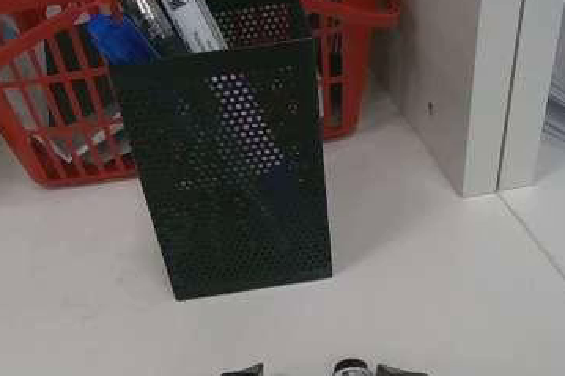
Question: From this photo, how wide is the pen holder located at (224,123) (cm)?
Answer: 6.9cm

Question: How far are the red basket located at (3,0) and the pen holder located at (224,123) from each other (cm)?
Answer: 12.8cm

Question: At what distance from the camera does the red basket located at (3,0) appear (cm)?
Answer: 26.9cm

